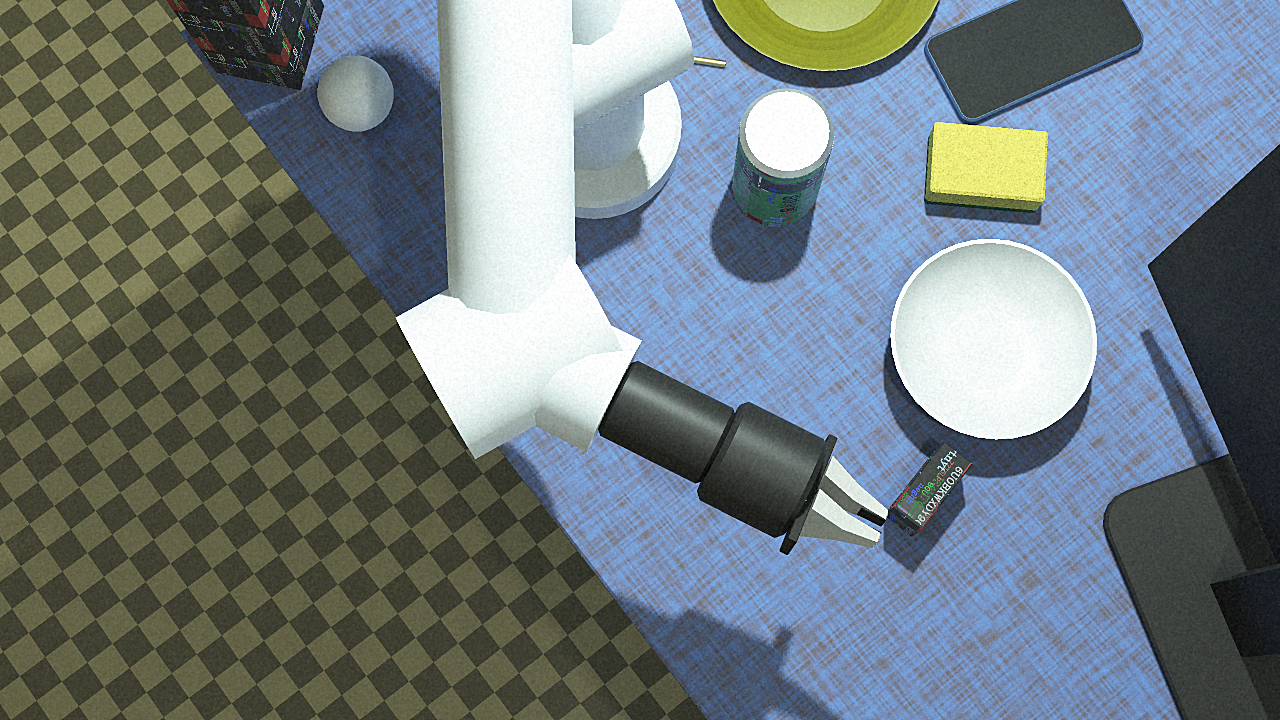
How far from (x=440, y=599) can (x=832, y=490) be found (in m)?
1.19

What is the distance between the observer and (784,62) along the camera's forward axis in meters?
1.24

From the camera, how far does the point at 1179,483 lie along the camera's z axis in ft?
3.86

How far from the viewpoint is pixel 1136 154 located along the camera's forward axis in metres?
1.24

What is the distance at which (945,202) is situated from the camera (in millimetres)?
1227

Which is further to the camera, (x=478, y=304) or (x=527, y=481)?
(x=527, y=481)

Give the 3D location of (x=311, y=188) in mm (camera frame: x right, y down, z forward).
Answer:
(-253, -132, 1244)

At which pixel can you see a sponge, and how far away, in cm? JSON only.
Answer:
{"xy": [986, 167], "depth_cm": 120.8}

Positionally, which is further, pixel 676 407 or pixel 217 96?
pixel 217 96

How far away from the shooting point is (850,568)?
117.7 centimetres

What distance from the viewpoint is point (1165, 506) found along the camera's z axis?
1174 millimetres

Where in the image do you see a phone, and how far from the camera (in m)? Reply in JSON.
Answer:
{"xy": [1027, 51], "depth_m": 1.252}

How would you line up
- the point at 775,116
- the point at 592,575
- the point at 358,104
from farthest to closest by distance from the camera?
the point at 592,575
the point at 358,104
the point at 775,116

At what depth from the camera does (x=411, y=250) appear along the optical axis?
123.2cm

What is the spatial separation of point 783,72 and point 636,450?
40.5cm

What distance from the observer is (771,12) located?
4.151 feet

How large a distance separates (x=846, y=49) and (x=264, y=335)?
116.2cm

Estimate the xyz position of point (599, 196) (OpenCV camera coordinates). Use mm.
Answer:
(-30, -122, 1203)

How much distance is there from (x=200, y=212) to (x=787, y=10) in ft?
3.91
